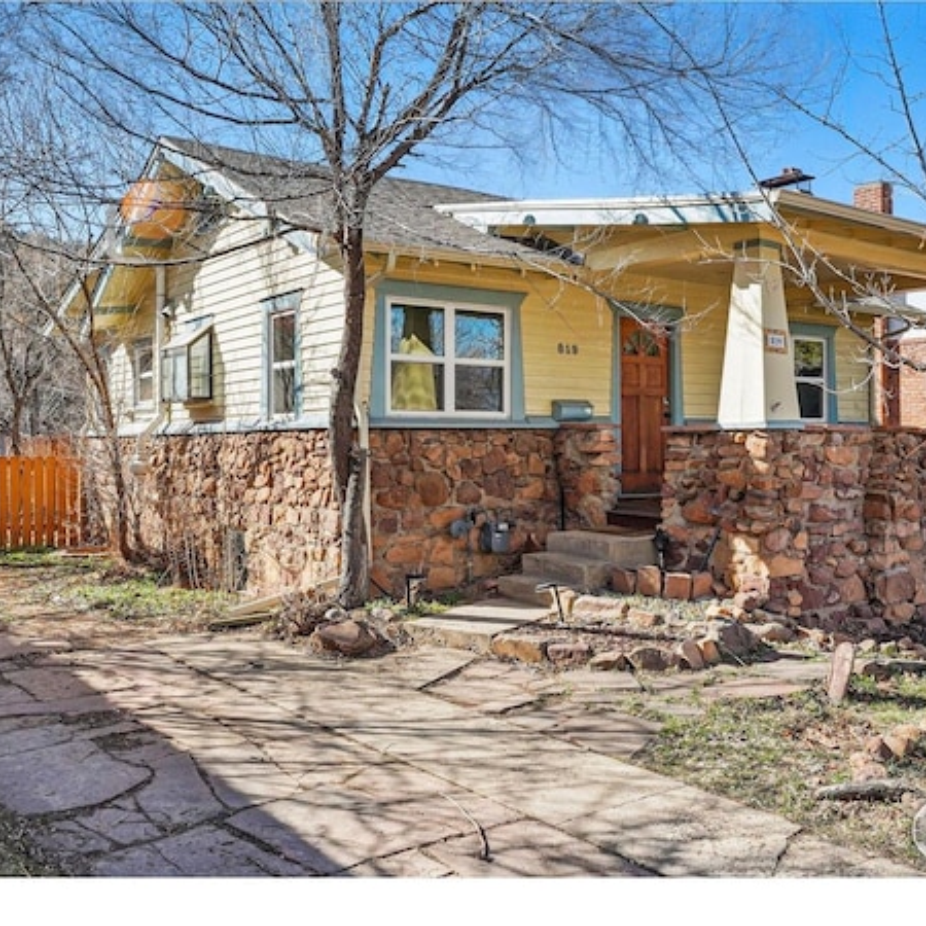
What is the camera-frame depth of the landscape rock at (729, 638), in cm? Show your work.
Opposite edges: (706, 635), (754, 635)
Physical span across the line of sight: about 32.0 cm
Apparent span = 754 - 706 = 48 px
Focal length: about 950 px
Depth = focal length * physical span / apparent span = 950 * 32.0 / 48 = 633.3 cm
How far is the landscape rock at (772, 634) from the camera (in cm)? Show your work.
Opposite edges: (745, 627), (792, 631)
Physical span across the line of sight: about 32.6 cm
Apparent span = sqrt((792 - 745)^2 + (631 - 627)^2) = 47 px
Depth = focal length * physical span / apparent span = 950 * 32.6 / 47 = 658.9 cm
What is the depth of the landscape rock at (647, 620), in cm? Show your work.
Opposite edges: (626, 615), (665, 623)
Physical span across the line of sight: about 28.0 cm
Apparent span = sqrt((665 - 626)^2 + (623 - 615)^2) = 40 px
Depth = focal length * physical span / apparent span = 950 * 28.0 / 40 = 665.0 cm
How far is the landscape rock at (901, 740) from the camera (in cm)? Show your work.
Opposite edges: (887, 749), (920, 729)
Physical span across the line of sight: about 17.2 cm
Apparent span = sqrt((920 - 887)^2 + (749 - 729)^2) = 39 px
Depth = focal length * physical span / apparent span = 950 * 17.2 / 39 = 419.0 cm
